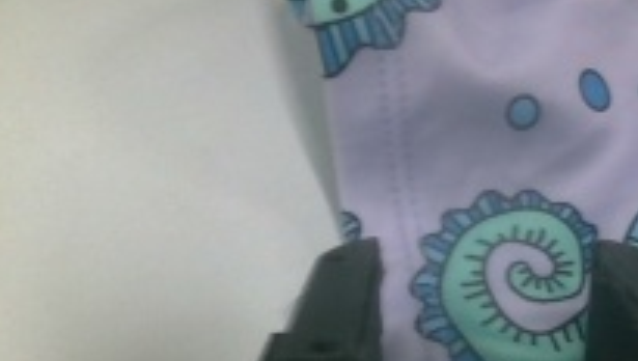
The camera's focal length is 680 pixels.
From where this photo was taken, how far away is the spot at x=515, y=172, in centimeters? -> Approx. 10.5cm
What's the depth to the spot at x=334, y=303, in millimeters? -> Approx. 83mm
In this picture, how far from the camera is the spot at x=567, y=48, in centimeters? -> Approx. 11.8cm
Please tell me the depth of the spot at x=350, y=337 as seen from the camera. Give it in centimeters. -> Approx. 7.4cm
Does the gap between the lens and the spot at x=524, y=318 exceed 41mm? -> Yes
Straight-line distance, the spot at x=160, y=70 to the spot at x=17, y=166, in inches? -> Approx. 1.4in
